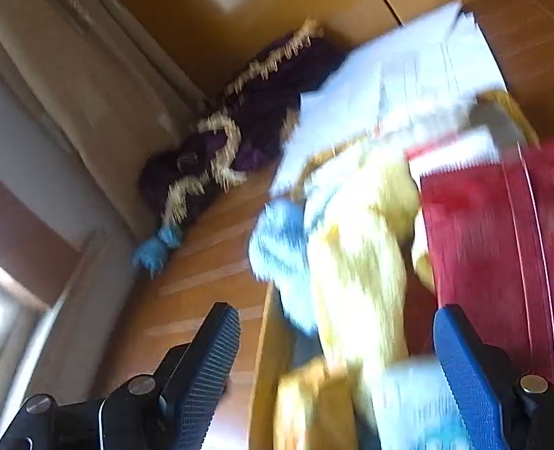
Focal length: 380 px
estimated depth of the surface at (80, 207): 58 cm.
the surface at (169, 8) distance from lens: 63 cm.
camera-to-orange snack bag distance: 17 cm.
